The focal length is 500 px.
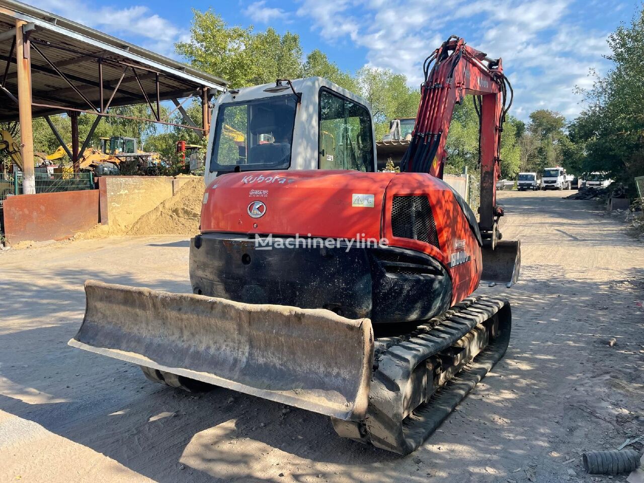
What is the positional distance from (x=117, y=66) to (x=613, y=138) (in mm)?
20660

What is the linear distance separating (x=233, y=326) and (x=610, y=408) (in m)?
2.99

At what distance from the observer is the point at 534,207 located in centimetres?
2600

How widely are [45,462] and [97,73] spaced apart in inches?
755

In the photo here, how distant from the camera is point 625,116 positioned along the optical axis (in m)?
20.1

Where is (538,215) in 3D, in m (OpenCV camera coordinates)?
(9.25, -1.11, 21.39)

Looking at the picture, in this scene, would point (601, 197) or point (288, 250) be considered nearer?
point (288, 250)

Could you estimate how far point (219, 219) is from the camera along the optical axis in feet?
12.4

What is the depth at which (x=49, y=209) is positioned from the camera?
13984mm

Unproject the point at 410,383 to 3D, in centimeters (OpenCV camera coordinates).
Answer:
(57, 92, 325)

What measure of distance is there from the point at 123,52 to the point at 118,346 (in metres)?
14.9

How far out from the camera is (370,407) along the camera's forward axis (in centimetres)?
295

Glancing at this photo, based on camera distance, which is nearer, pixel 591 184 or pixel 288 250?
pixel 288 250

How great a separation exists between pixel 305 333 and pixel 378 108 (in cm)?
4483

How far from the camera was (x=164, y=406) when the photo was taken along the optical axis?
400 cm

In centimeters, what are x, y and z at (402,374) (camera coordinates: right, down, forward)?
(48, 78, 295)

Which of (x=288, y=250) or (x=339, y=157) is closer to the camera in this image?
(x=288, y=250)

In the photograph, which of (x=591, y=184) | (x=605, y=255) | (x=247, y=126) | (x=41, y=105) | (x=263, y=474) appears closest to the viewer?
(x=263, y=474)

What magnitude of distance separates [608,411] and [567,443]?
27.2 inches

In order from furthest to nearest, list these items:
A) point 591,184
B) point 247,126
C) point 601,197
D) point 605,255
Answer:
point 591,184
point 601,197
point 605,255
point 247,126

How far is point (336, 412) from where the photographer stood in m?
2.62

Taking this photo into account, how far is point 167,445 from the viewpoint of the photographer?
11.2 feet

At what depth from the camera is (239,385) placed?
2971mm
